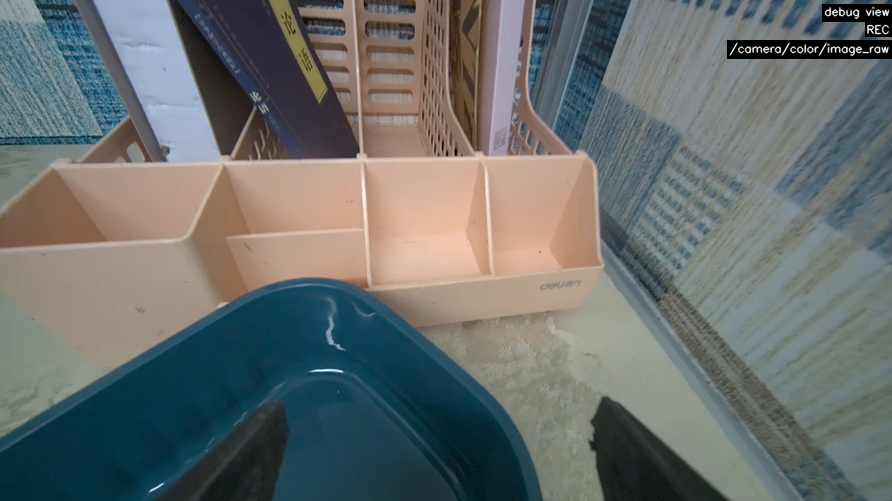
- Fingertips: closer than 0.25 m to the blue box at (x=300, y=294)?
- yep
